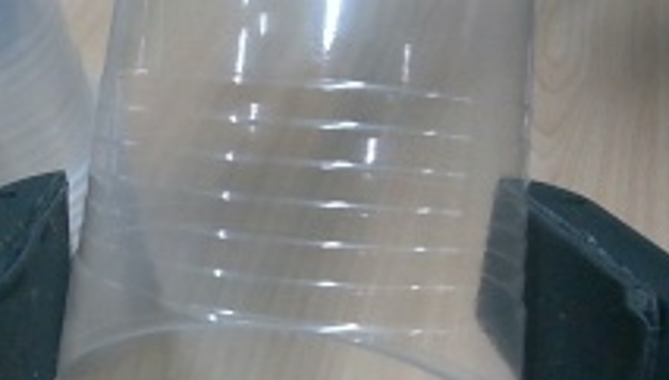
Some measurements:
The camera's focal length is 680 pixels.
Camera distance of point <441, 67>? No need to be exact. 7 centimetres
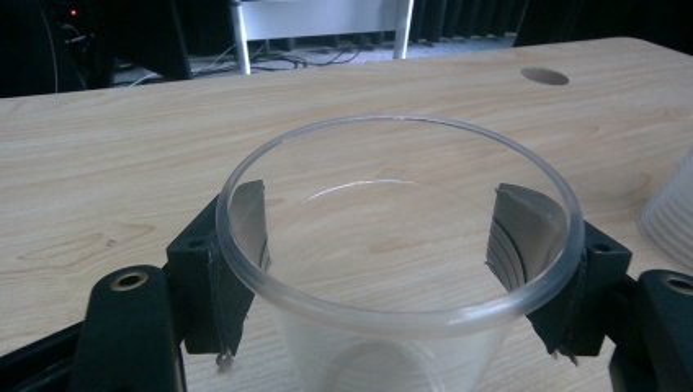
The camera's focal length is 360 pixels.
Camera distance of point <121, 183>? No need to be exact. 22 centimetres
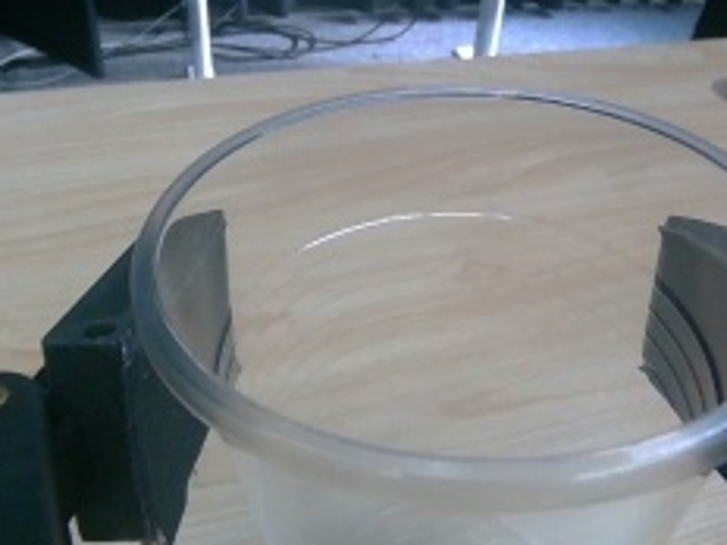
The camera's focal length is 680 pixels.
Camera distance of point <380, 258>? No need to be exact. 15 centimetres
